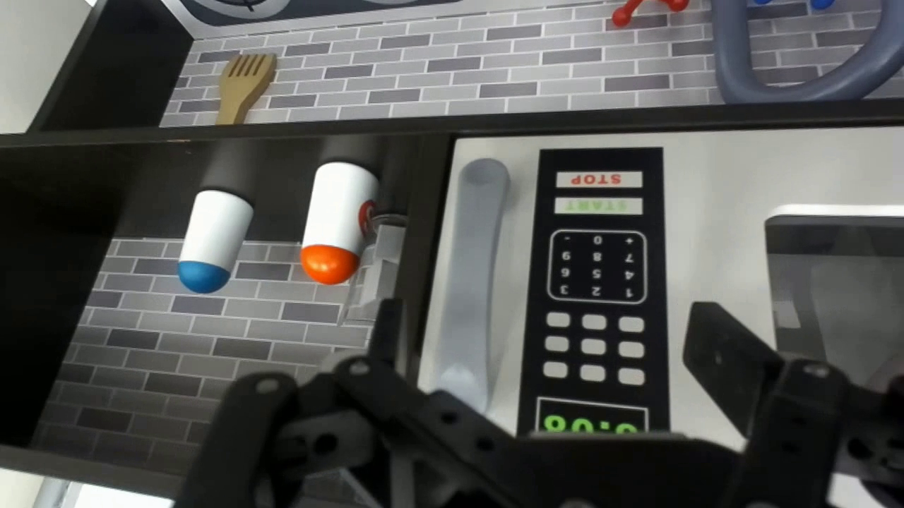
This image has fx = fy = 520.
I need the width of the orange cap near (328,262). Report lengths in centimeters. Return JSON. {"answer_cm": 1.9}
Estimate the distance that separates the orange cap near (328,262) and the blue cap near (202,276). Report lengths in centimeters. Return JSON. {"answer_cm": 9.6}
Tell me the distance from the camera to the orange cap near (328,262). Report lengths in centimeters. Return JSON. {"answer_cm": 24.3}
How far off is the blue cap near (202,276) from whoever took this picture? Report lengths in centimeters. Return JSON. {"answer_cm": 29.2}
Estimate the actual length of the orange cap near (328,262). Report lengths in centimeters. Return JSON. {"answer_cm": 2.6}
